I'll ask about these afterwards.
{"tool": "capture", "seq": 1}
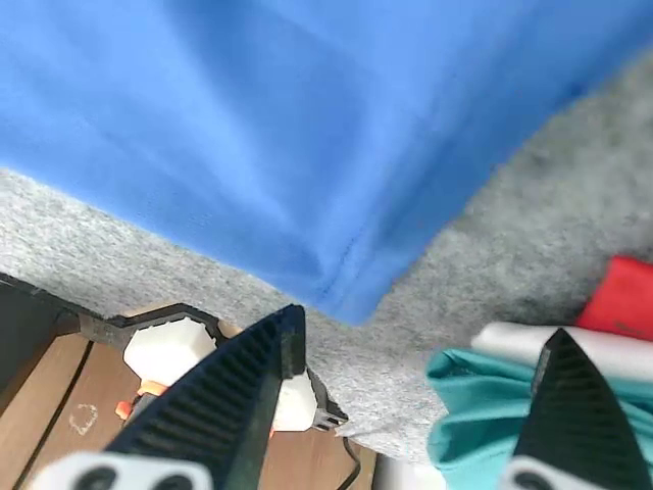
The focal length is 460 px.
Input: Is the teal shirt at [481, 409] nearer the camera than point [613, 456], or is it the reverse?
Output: Point [613, 456].
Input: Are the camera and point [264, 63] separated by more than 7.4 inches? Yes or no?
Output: No.
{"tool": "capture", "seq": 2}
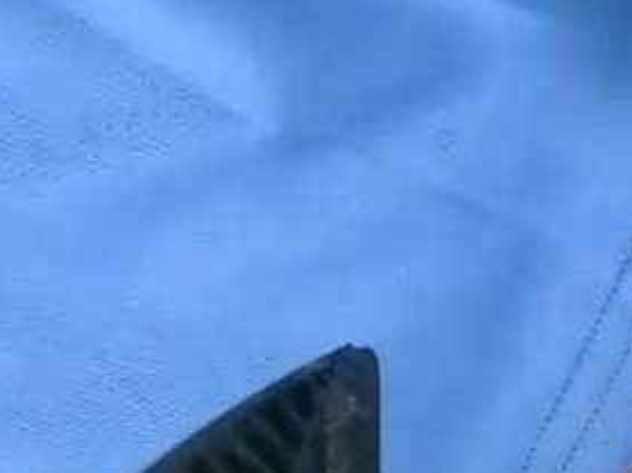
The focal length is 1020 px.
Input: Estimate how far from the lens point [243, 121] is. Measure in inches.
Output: 6.7 inches.
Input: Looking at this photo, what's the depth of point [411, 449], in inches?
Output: 8.0 inches.
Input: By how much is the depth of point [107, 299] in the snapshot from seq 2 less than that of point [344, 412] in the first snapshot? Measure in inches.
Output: 3.0 inches.
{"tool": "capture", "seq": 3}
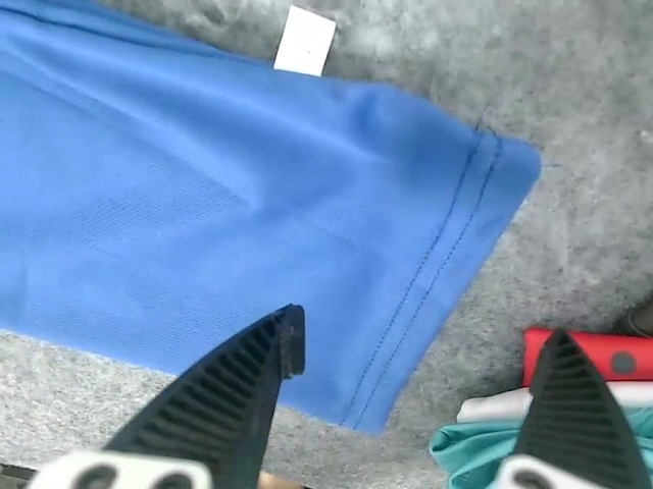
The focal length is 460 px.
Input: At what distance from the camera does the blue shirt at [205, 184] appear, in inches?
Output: 6.6 inches.
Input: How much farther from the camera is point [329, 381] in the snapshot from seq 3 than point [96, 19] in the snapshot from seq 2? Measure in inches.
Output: 1.6 inches.
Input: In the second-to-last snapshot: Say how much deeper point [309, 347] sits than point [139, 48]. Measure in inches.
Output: 1.1 inches.
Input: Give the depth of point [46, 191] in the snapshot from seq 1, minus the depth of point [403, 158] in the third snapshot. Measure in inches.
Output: 0.9 inches.
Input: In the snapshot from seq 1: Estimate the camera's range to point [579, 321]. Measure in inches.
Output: 5.7 inches.
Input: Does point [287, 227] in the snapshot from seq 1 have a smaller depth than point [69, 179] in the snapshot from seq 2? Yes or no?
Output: Yes.
